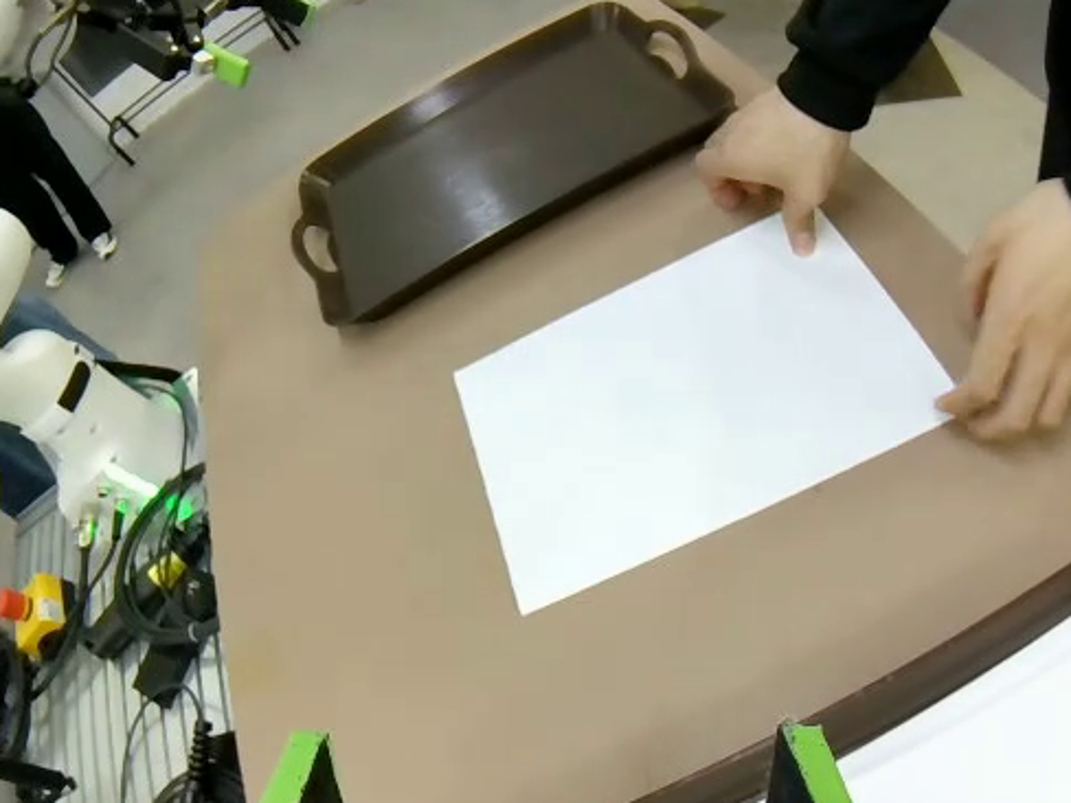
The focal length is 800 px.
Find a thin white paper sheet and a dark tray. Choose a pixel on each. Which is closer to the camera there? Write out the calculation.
Thin white paper sheet: pixel (745, 374), depth ≈ 49.2 cm
Dark tray: pixel (598, 97), depth ≈ 68.3 cm
Depths: 49.2 < 68.3
Answer: thin white paper sheet
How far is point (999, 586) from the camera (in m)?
0.374
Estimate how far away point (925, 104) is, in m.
1.681
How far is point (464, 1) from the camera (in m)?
3.045
